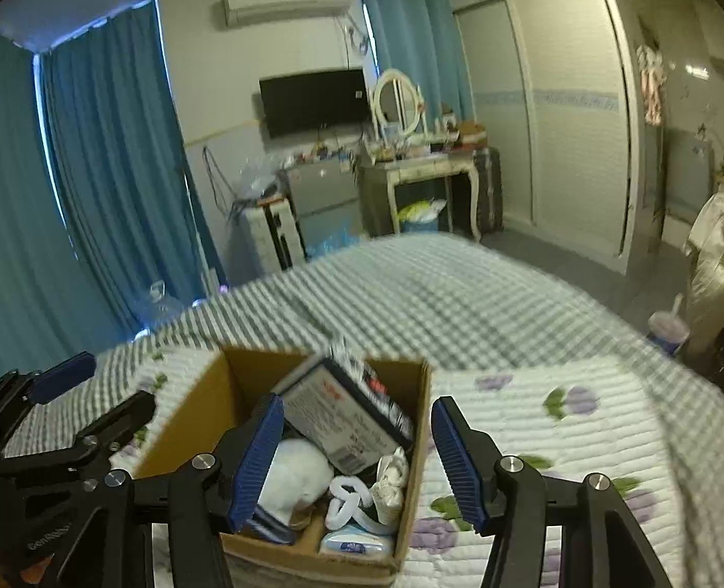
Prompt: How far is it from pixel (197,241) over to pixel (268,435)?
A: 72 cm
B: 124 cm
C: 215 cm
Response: C

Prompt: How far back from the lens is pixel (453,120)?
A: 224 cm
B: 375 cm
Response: A

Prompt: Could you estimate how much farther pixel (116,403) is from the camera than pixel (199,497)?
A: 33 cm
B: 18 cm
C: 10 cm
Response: A

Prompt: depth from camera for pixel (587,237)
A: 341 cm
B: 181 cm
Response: B

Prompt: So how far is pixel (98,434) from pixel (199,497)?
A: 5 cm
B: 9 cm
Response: B

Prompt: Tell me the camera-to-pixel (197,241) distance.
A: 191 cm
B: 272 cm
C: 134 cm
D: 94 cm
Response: A

